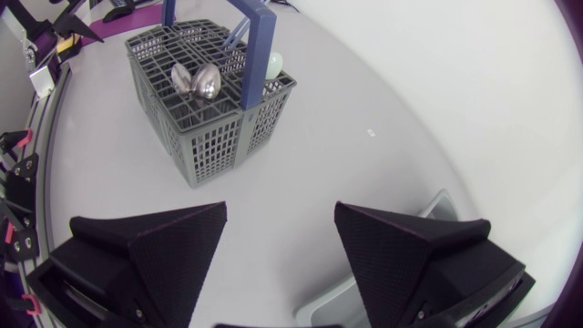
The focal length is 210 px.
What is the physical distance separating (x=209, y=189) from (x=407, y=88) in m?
0.634

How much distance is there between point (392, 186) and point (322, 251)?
0.650 ft

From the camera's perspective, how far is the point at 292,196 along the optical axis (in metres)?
0.285

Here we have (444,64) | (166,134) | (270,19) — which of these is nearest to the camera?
(270,19)

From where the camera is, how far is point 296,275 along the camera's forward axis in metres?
0.224

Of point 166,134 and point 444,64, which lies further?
point 444,64

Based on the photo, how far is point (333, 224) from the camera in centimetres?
27.8

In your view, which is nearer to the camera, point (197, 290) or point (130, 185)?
point (197, 290)

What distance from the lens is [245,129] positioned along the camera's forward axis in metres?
0.213

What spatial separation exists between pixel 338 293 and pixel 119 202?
28.9cm

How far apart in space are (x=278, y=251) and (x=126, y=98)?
1.184 feet

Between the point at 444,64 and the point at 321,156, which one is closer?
the point at 321,156

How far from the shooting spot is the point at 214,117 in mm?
171

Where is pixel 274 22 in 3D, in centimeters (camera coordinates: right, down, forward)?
(-0.6, -9.8, 13.2)

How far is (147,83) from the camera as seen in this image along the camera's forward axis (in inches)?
6.78

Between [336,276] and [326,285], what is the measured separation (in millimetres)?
20

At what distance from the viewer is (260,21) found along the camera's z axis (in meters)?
0.123

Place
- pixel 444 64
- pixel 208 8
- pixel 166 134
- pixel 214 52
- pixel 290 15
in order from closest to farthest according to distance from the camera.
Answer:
pixel 166 134, pixel 214 52, pixel 444 64, pixel 208 8, pixel 290 15

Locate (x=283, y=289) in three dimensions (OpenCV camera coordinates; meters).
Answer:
(0.001, 0.162, 0.210)

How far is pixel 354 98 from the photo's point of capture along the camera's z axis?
0.479 meters

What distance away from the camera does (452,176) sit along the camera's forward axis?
1.486ft

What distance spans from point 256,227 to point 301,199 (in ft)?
0.254

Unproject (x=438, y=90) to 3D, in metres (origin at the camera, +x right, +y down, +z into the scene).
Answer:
(0.462, -0.188, 0.469)
